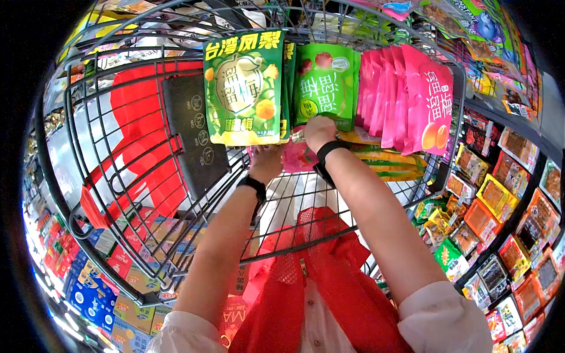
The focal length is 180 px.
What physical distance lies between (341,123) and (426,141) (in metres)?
0.239

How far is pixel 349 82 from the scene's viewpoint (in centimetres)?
40.9

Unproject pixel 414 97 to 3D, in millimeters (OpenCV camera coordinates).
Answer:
(221, -175, 261)

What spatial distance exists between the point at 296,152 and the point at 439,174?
1.406 feet

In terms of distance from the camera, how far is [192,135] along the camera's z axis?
30.5 cm

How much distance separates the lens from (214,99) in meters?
0.317

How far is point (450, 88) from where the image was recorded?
0.254 m

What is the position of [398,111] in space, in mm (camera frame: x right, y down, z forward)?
(207, -163, 314)

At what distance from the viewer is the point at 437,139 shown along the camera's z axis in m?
0.300

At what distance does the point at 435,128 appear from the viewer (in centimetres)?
28.7

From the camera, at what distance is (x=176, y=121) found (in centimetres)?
26.3

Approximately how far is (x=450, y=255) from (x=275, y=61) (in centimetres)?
140.0

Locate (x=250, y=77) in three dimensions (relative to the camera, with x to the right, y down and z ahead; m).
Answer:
(-0.090, -0.209, 0.283)

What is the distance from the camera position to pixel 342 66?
38.4cm

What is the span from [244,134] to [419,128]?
1.142 ft

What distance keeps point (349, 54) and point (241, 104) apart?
0.328 metres

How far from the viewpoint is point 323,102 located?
1.440 ft

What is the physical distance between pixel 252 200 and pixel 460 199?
4.041ft
